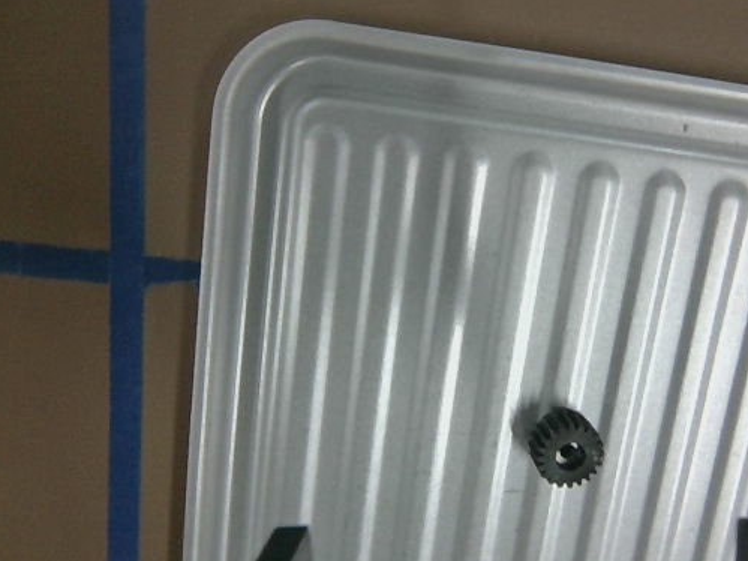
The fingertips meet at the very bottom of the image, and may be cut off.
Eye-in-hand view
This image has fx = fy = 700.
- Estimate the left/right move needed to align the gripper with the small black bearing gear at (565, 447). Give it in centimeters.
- Right by 1.8 cm
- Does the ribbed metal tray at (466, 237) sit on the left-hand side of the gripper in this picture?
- Yes
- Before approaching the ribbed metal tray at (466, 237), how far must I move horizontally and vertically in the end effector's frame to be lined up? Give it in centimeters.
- Left by 1.2 cm; up by 6.7 cm
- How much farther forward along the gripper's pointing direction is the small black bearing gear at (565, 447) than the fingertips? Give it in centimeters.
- ~5.5 cm
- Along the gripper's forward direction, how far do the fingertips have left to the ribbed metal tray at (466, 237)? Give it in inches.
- ~2.2 in
